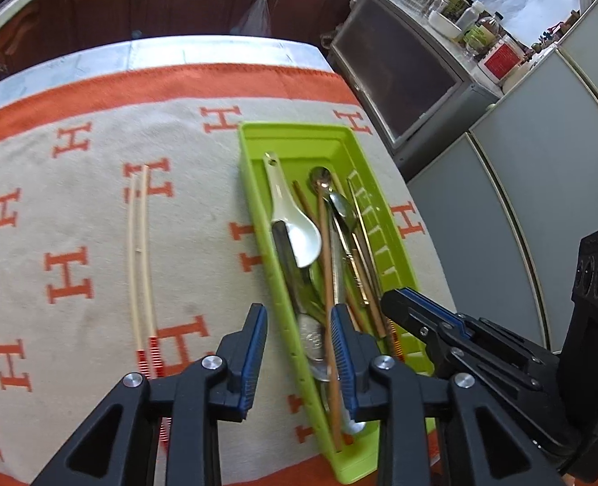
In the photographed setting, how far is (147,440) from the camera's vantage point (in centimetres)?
5.2

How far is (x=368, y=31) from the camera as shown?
69.3 centimetres

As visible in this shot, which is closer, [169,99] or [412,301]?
[412,301]

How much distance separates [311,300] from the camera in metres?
0.21

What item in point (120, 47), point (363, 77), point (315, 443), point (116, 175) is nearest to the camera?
point (315, 443)

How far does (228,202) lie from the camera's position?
0.23 meters

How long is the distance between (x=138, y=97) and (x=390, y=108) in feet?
2.26

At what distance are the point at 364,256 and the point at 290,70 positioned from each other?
0.29 meters

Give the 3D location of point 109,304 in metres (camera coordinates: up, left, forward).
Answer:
(-0.048, 0.146, 0.168)

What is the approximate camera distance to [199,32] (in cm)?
69.8

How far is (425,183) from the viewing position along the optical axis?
0.66m

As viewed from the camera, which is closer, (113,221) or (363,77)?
(113,221)

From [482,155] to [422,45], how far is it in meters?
0.35

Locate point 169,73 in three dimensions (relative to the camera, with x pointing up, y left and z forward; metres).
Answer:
(0.216, 0.166, 0.267)

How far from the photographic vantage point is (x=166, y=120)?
0.24 meters

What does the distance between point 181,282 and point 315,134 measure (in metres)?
0.18

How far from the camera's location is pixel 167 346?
6.84 inches

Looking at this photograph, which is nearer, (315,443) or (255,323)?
(255,323)

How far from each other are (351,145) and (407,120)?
1.727 feet

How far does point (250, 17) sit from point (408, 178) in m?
0.78

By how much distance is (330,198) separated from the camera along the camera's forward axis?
9.97 inches

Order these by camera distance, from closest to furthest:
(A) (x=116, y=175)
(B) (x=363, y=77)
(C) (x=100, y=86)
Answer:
(A) (x=116, y=175) < (C) (x=100, y=86) < (B) (x=363, y=77)

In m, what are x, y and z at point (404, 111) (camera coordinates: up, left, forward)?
(0.371, -0.298, 0.658)
